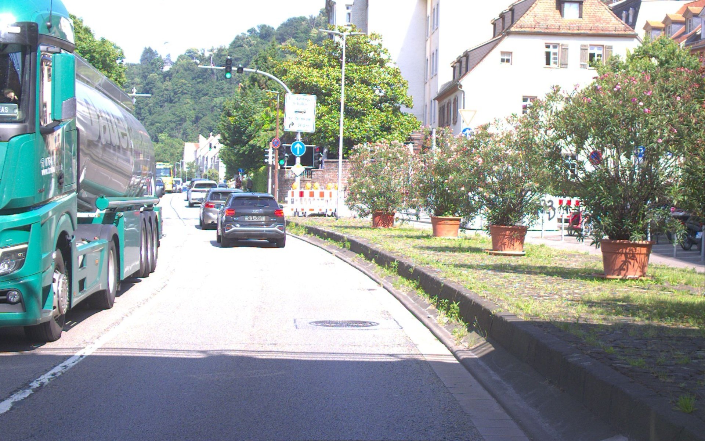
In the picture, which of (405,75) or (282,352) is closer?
(282,352)

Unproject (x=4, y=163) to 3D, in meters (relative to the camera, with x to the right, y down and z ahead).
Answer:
(-3.31, -0.50, 12.07)

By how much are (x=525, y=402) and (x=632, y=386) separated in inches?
70.9

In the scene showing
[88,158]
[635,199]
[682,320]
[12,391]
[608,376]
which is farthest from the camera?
[635,199]

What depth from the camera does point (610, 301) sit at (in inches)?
566

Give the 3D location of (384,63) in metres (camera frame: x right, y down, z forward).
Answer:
(2.03, -8.87, 73.52)

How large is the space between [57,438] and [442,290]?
32.5ft

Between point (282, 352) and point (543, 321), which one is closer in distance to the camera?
point (543, 321)

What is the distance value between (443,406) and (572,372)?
1032mm

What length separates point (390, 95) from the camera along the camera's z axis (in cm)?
7240

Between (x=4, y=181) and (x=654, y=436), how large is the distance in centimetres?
749

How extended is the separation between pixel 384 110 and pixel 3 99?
59.0 metres

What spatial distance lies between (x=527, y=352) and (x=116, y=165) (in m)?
8.79

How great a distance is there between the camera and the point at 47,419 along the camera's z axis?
8753mm

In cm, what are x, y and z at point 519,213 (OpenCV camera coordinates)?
(339, -4, 2527)

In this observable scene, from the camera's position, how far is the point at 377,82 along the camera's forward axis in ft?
246

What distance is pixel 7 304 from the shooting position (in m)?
12.6

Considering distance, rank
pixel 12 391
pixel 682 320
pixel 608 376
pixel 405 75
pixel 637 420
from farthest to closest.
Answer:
pixel 405 75, pixel 682 320, pixel 12 391, pixel 608 376, pixel 637 420

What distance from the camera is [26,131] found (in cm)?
1217

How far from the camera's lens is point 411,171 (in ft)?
123

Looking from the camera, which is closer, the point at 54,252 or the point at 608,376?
the point at 608,376

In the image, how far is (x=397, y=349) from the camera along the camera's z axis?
42.6 feet

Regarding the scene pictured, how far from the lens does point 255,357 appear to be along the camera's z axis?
12088mm
